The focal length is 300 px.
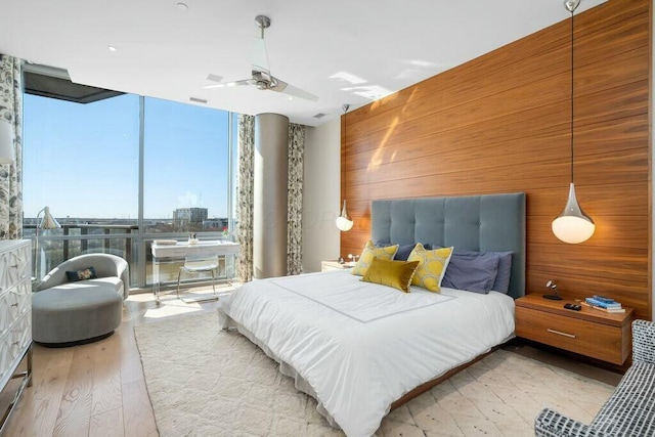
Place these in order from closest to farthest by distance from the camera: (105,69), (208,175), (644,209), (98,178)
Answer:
(644,209), (105,69), (98,178), (208,175)

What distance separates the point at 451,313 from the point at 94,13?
146 inches

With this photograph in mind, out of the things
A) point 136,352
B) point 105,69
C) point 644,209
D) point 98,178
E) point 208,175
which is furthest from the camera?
point 208,175

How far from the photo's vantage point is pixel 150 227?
488 cm

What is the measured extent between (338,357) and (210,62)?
10.7 feet

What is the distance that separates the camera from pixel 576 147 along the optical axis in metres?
2.54

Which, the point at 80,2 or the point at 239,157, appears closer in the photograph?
the point at 80,2

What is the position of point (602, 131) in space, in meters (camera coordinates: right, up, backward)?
(2.19, 0.69, -2.40)

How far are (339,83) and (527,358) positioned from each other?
3552mm

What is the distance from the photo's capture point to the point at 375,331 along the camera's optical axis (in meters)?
1.76

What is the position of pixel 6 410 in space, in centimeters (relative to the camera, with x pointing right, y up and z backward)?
(-195, -117, -184)

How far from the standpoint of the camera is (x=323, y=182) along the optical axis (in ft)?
18.0

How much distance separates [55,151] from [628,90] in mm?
6368

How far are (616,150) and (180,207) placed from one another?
18.1ft

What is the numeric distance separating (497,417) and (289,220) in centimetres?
434

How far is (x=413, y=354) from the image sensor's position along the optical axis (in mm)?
1805

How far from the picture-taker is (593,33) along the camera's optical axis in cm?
245

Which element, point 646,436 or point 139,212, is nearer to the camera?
point 646,436

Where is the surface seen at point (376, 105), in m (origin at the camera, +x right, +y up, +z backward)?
(0.71, 1.64, -4.41)

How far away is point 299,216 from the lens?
574cm

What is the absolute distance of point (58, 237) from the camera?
13.7ft

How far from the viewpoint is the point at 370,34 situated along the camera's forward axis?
2.81 m

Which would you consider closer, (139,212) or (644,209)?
(644,209)
